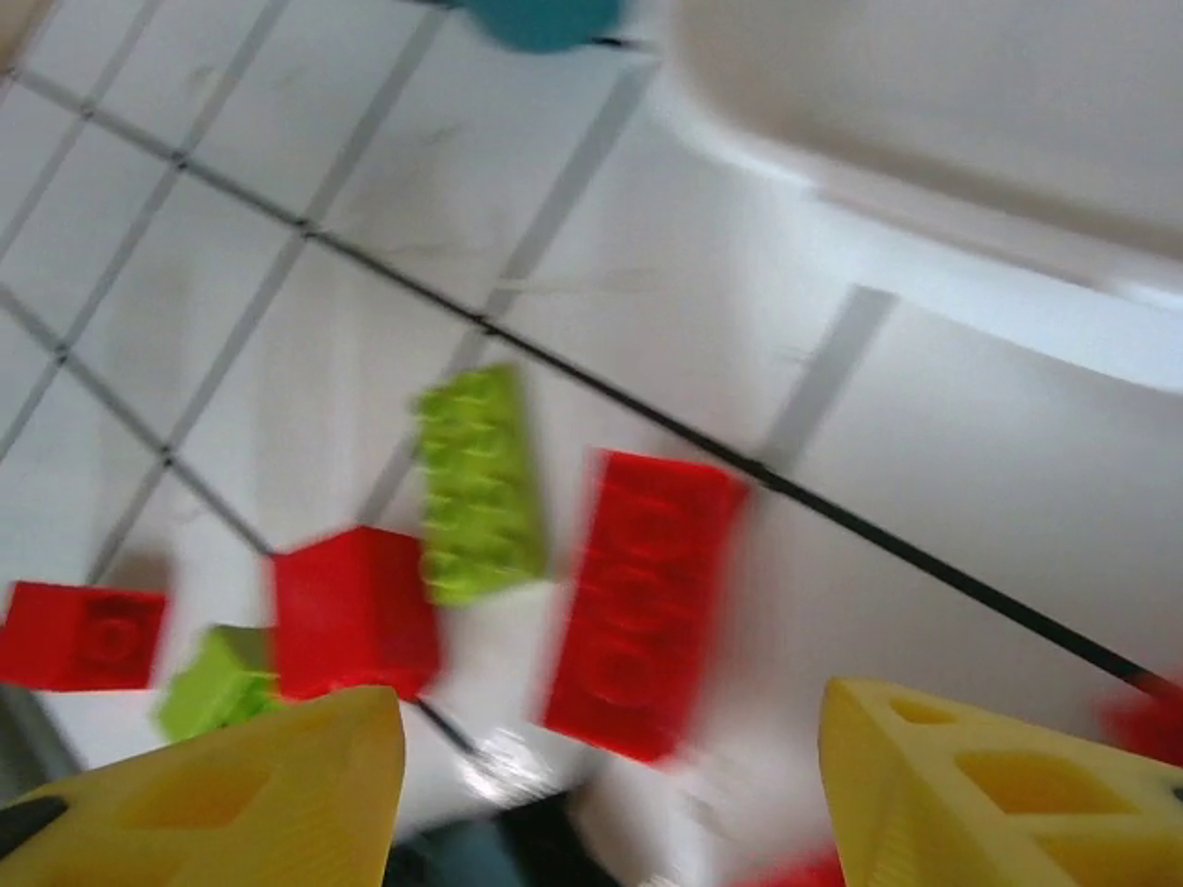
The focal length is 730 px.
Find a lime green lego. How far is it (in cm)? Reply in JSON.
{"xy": [487, 540], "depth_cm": 19.1}
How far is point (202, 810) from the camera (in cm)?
7.1
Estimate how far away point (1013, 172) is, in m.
0.168
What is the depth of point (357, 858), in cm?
7.8
